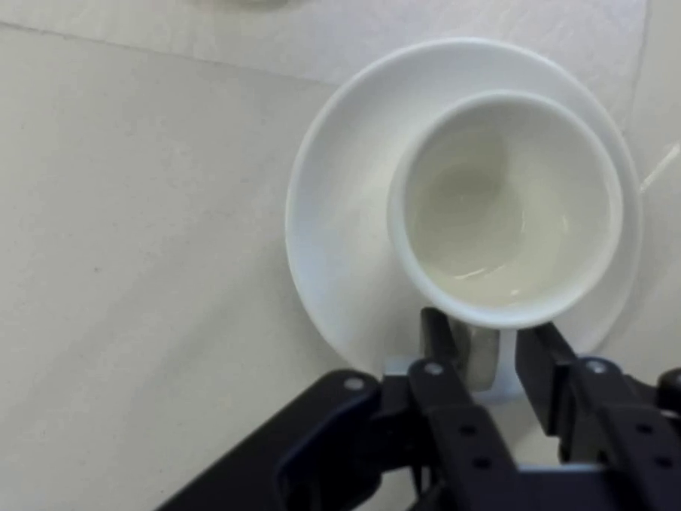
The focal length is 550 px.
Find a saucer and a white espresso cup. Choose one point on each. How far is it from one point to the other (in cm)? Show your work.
Saucer: pixel (362, 299), depth ≈ 18.5 cm
White espresso cup: pixel (506, 196), depth ≈ 18.9 cm
Difference in the image plane ≈ 6.0 cm
Depth difference = 18.9 - 18.5 = 0.4 cm
Distance = √(difference in the image plane² + depth difference²) = √(6.0² + 0.4²) = 6.0 cm
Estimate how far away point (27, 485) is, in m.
0.19
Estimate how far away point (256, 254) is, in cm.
19.3
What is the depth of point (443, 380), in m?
0.12
